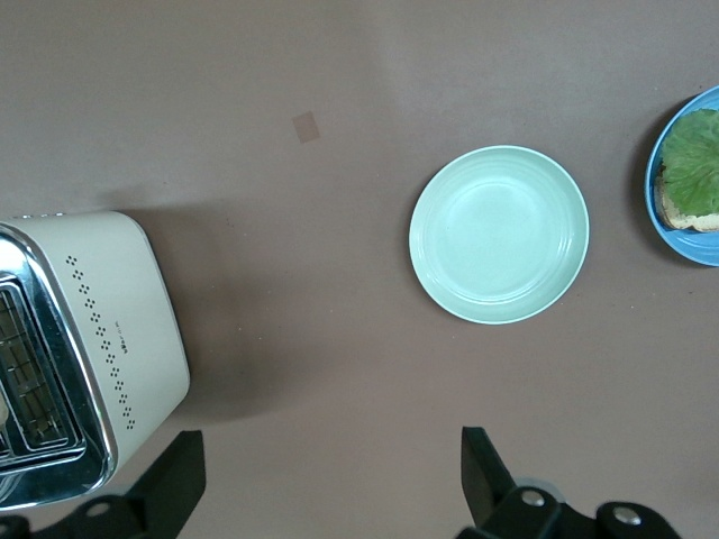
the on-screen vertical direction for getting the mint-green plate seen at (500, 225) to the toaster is down
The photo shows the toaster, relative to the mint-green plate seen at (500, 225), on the left.
